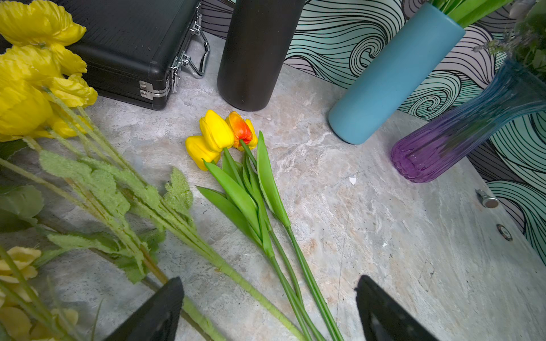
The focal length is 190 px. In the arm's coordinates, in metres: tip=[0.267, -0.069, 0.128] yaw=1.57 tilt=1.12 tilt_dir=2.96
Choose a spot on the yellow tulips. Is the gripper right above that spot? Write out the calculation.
Yellow tulips: pixel (217, 133)
Going straight down, the gripper lands at: (224, 302)
Gap right in the picture ≈ -0.040 m
Gap up in the picture ≈ 0.150 m
Picture right, in the arm's axes = (cos(yaw), sin(yaw)) = (cos(1.57), sin(1.57)) = (0.001, 1.000)
Picture up, in the arm's axes = (-sin(yaw), cos(yaw)) = (-1.000, 0.001)
Move = gap right × picture right + gap up × picture up = -0.040 × (0.001, 1.000) + 0.150 × (-1.000, 0.001) = (-0.150, -0.040) m
Goal = tip + move = (0.267, -0.069) + (-0.150, -0.040) = (0.117, -0.109) m
Length of the move = √((-0.150)² + (-0.040)²) = 0.155 m
Lined up (within 0.02 m)? 0.155 ≥ 0.02, so no
